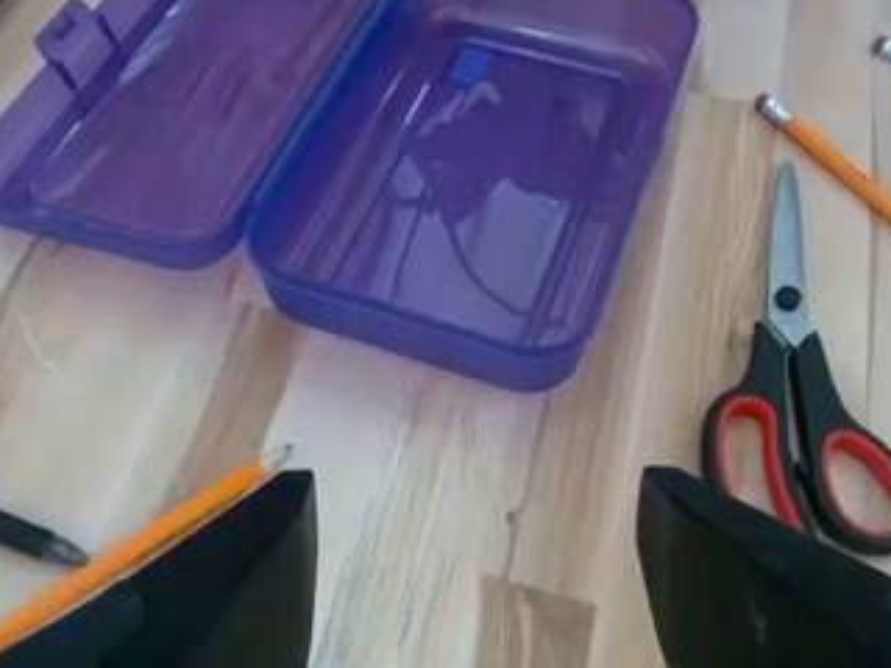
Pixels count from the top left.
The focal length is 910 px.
Only counting the approach direction, the orange pencil at pixel (803, 134) is forward of the fingertip plane by thirteen inches.
Only counting the approach direction, the scissors are forward of the fingertip plane by nine inches.
In the plane perpendicular to the gripper's axis, the tool must move to align with the orange pencil at pixel (803, 134) by seven inches right and zero inches up.
From the lens, the lid at pixel (115, 165) is about sixteen inches away.
The lateral offset of the lid at pixel (115, 165) from the gripper fingertips is six inches left.
